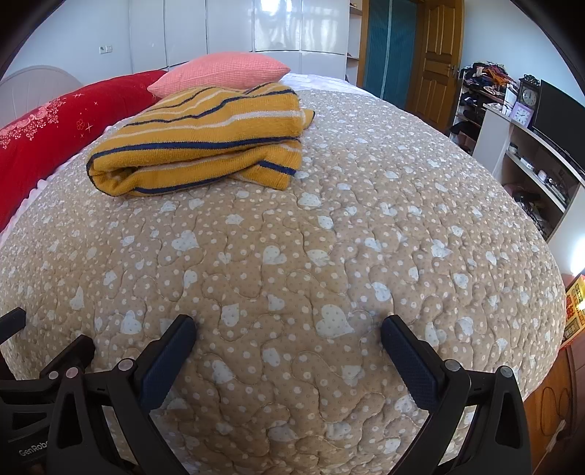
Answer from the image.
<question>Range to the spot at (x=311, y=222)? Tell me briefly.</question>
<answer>The estimated depth of the spot at (x=311, y=222) from the camera is 14.6 centimetres.</answer>
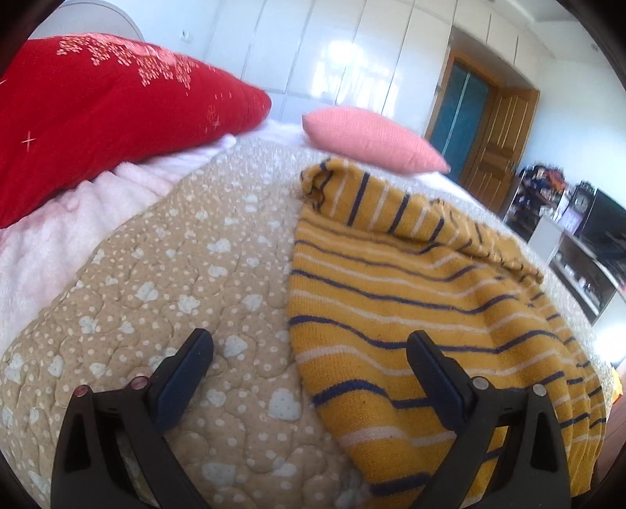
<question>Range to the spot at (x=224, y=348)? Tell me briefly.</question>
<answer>The estimated depth of the spot at (x=224, y=348) from the camera is 10.2 centimetres.</answer>
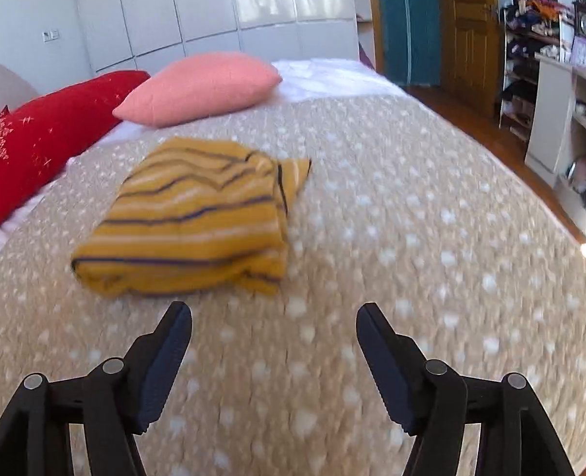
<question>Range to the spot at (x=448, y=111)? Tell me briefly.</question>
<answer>The estimated depth of the spot at (x=448, y=111) from the camera is 206.1 centimetres.</answer>
